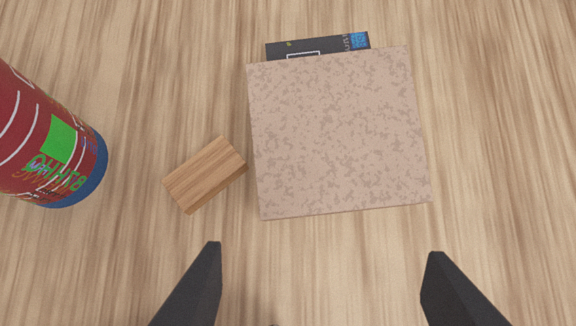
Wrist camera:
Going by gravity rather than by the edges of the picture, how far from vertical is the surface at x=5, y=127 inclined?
0 deg.
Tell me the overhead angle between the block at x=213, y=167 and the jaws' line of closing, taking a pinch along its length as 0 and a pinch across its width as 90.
42 deg.
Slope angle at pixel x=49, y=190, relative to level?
90 deg.
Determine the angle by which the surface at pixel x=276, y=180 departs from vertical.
81 deg.
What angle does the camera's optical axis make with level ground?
71 deg.
